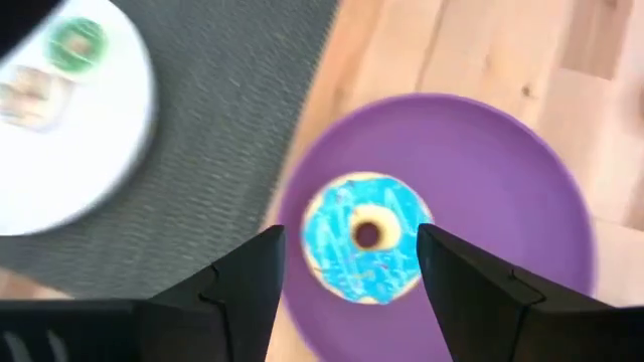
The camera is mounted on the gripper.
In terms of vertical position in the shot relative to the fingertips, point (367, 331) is further down.
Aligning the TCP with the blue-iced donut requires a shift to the right.
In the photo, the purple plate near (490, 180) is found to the right of the gripper.
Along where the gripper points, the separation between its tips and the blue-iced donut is 85 mm.
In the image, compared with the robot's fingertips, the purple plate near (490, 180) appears higher.
